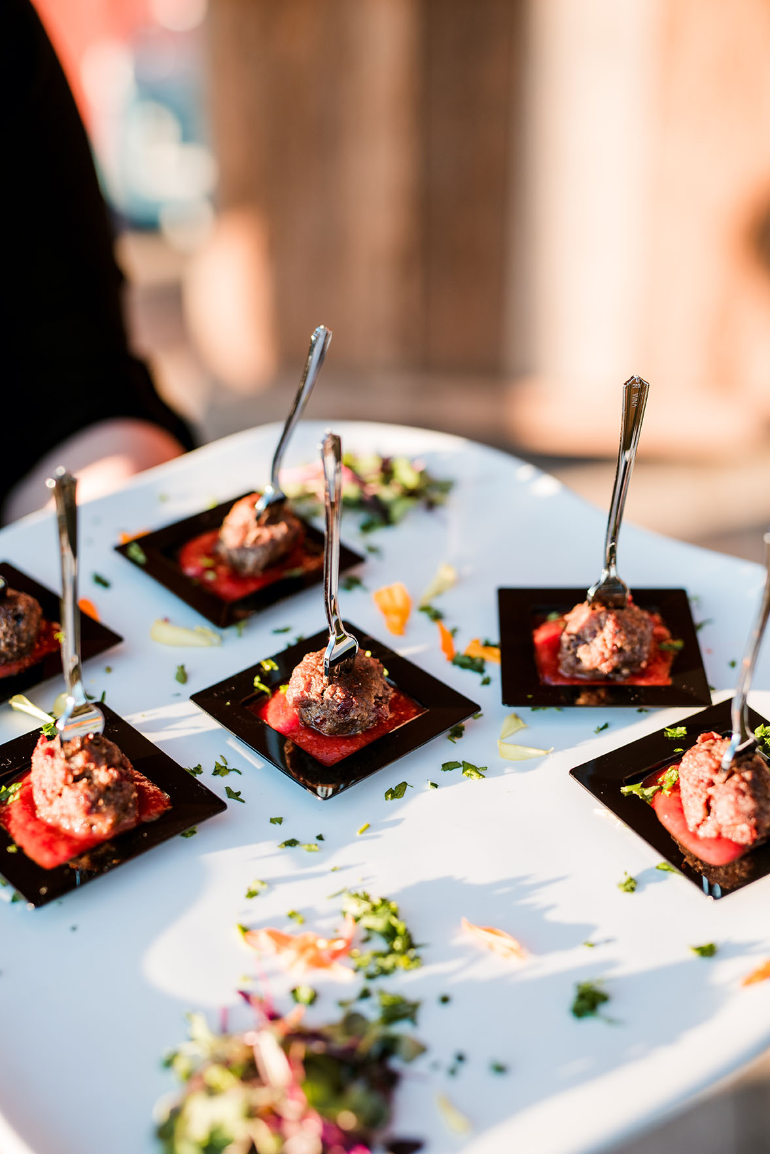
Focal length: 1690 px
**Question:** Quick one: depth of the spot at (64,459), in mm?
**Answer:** 820 mm

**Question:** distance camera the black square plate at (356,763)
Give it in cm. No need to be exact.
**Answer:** 54 cm

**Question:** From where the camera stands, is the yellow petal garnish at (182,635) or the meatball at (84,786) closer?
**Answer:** the meatball

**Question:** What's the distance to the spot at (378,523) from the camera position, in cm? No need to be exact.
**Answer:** 69 cm

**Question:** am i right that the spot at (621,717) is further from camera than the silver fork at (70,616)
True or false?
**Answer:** true

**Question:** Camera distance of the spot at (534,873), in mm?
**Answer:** 511 mm

